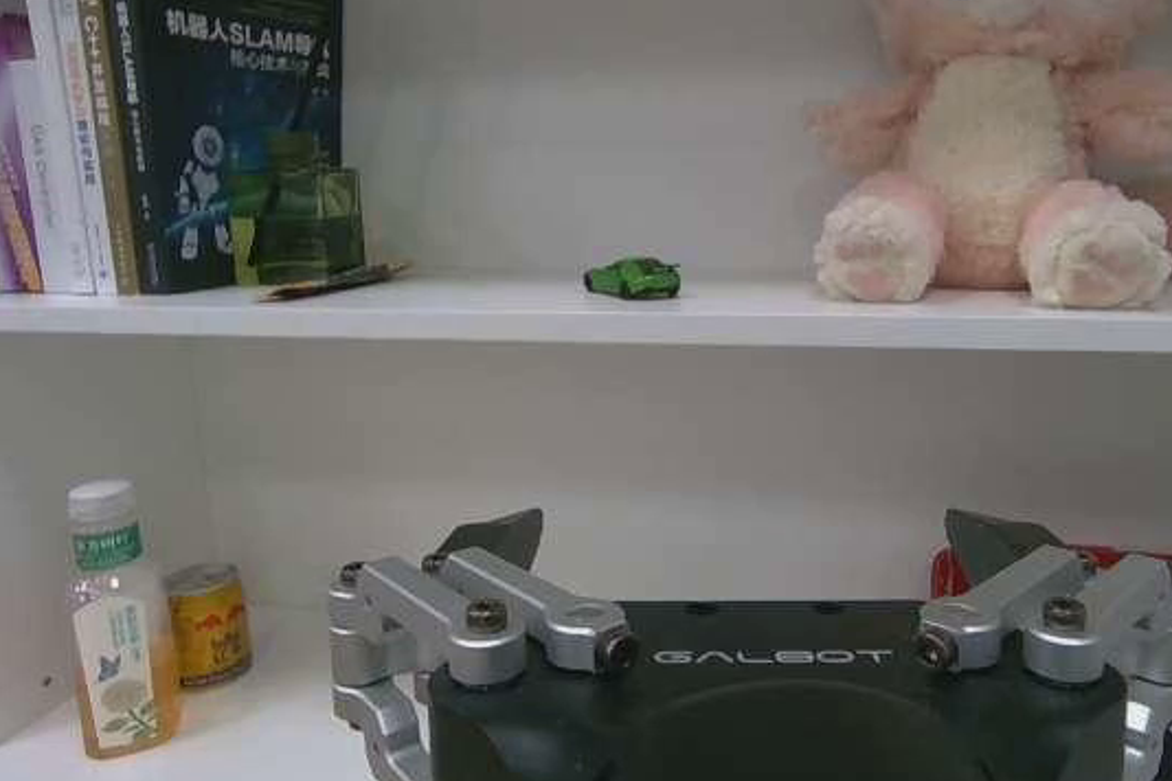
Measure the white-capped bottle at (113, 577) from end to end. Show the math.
Physical size: about 20.6 cm
Edge pixels: (102, 480), (135, 748)
Size in pixels = sqrt((135 - 102)^2 + (748 - 480)^2) = 270 px
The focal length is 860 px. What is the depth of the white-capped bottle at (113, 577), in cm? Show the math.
Depth = focal length * physical size / size in pixels = 860 * 20.6 / 270 = 65.6 cm
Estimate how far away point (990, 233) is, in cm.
53.9
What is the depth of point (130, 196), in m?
0.610
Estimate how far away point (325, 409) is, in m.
0.825
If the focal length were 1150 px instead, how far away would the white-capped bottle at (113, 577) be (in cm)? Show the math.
Depth = focal length * physical size / size in pixels = 1150 * 20.6 / 270 = 87.7 cm
